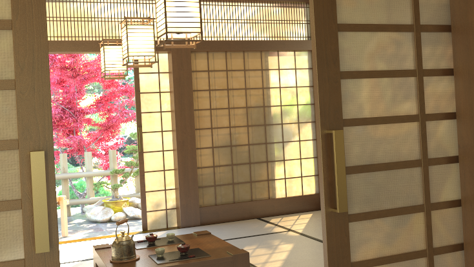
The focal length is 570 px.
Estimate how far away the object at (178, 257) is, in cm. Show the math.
Endpoints: (151, 259), (206, 252)
True size ≈ 40.7 cm
Apparent size = √((206 − 151)² + (259 − 252)²) = 55 px
Distance = focal length × true size ÷ apparent size = 570 × 40.7 ÷ 55 = 421.8 cm
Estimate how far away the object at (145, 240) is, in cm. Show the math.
Endpoints: (136, 241), (157, 239)
True size ≈ 18.7 cm
Apparent size = √((157 − 136)² + (241 − 239)²) = 21 px
Distance = focal length × true size ÷ apparent size = 570 × 18.7 ÷ 21 = 507.6 cm
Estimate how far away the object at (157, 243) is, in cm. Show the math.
Endpoints: (135, 245), (181, 239)
True size ≈ 38.9 cm
Apparent size = √((181 − 135)² + (245 − 239)²) = 46 px
Distance = focal length × true size ÷ apparent size = 570 × 38.9 ÷ 46 = 482.0 cm
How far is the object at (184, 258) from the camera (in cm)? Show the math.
Endpoints: (170, 260), (195, 255)
True size ≈ 18.6 cm
Apparent size = √((195 − 170)² + (260 − 255)²) = 25 px
Distance = focal length × true size ÷ apparent size = 570 × 18.6 ÷ 25 = 424.1 cm
